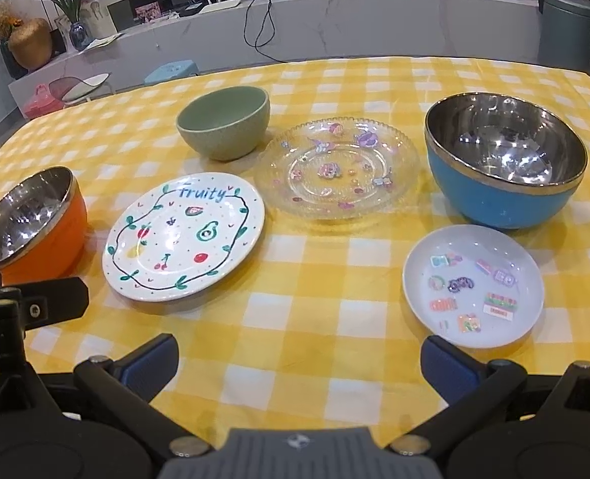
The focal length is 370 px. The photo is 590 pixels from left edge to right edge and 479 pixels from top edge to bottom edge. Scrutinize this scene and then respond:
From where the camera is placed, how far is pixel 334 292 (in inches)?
9.87

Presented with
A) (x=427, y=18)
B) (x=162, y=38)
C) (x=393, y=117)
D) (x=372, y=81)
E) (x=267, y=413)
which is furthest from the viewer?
(x=162, y=38)

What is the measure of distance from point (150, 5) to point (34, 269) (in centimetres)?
205.8

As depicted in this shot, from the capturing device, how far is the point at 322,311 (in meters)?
0.243

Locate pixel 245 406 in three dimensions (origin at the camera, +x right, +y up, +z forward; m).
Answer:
(-0.029, -0.098, 0.205)

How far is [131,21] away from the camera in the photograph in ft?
5.806

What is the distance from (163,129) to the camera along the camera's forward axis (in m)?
0.468

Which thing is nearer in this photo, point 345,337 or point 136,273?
point 345,337

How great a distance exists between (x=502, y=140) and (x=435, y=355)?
220mm

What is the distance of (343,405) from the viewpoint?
19.7 cm

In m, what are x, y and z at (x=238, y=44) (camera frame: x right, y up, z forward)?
(-0.265, 0.909, 1.585)

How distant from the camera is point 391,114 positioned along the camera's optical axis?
1.301ft

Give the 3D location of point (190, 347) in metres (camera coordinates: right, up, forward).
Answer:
(-0.070, -0.072, 0.239)

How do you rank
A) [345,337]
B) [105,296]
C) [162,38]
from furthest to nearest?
1. [162,38]
2. [105,296]
3. [345,337]

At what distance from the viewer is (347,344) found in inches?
8.79

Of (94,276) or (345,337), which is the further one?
(94,276)

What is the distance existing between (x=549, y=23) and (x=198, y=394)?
171.5 cm

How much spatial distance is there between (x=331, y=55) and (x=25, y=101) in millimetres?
2024

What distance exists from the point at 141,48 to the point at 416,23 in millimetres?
1334

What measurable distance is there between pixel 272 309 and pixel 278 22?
160.4cm

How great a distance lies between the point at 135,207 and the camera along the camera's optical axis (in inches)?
13.24

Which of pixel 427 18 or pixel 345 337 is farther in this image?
pixel 427 18

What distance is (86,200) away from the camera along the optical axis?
386mm
